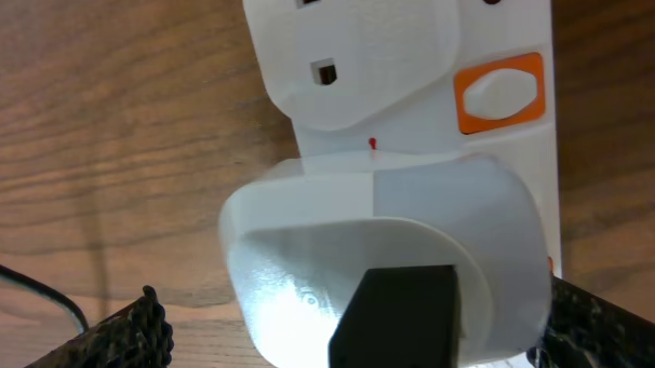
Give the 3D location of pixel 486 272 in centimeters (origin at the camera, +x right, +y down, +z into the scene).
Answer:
(2.8, 1.5, 6.1)

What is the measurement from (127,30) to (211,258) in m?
0.096

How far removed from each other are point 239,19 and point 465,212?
0.097 m

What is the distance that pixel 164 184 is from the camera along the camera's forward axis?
14.7 centimetres

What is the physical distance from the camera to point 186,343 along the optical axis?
0.586ft

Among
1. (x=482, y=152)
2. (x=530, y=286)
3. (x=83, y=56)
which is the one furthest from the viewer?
(x=83, y=56)

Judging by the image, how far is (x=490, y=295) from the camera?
0.061 m

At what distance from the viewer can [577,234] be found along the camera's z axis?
11.0 centimetres

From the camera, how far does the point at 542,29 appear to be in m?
0.076

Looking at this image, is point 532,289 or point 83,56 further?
point 83,56

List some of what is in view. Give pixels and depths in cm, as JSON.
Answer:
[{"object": "orange switch", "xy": [499, 92], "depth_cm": 7.9}, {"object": "white plug", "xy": [385, 261], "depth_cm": 6.4}]

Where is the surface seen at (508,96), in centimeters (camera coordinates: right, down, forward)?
(4.1, -2.0, 7.9)

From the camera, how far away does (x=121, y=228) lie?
163 millimetres

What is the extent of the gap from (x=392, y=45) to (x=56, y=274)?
0.211m

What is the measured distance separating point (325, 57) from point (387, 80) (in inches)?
0.61

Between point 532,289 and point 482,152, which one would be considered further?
point 482,152

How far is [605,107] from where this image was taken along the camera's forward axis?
0.096 meters

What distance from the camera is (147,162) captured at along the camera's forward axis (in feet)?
0.478
